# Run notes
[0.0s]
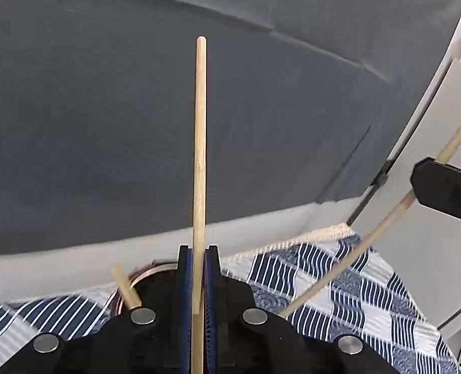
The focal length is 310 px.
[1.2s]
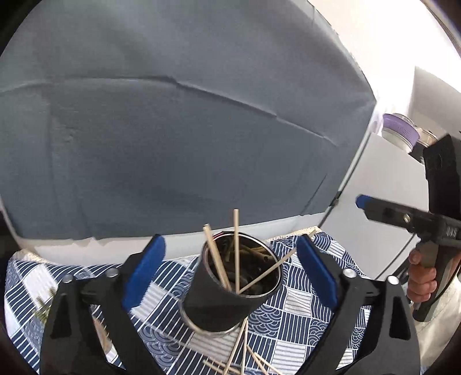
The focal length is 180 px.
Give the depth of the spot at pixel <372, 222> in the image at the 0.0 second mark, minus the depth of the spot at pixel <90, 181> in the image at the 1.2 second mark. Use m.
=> 0.667 m.
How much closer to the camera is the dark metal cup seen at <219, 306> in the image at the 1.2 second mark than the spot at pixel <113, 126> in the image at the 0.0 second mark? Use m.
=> 0.100 m.
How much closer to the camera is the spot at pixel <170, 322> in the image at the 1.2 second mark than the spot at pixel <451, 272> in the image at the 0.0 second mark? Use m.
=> 0.457 m.
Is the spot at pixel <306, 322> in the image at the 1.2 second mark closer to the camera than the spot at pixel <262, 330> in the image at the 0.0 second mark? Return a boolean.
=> False
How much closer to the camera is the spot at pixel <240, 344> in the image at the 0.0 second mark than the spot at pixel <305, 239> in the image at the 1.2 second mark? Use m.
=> 0.033 m.
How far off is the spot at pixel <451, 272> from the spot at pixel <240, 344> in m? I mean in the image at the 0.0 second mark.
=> About 0.881 m.
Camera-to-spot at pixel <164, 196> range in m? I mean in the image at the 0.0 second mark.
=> About 0.382 m.
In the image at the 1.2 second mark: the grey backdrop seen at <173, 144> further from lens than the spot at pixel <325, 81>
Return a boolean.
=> False
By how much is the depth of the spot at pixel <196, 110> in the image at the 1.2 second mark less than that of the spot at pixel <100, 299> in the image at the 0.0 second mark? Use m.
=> 0.074 m.
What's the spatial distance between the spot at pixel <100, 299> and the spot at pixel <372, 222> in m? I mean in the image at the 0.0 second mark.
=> About 0.815 m.
